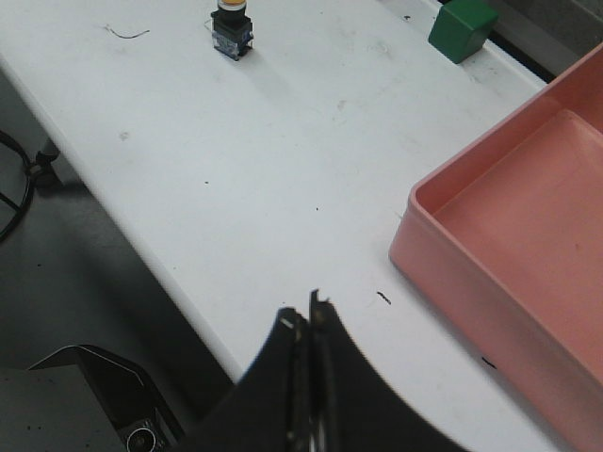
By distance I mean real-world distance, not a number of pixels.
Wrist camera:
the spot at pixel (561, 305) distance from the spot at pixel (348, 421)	41cm
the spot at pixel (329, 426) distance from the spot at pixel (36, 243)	132cm
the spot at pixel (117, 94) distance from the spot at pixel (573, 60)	49cm
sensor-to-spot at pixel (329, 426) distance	7cm
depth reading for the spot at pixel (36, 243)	120cm
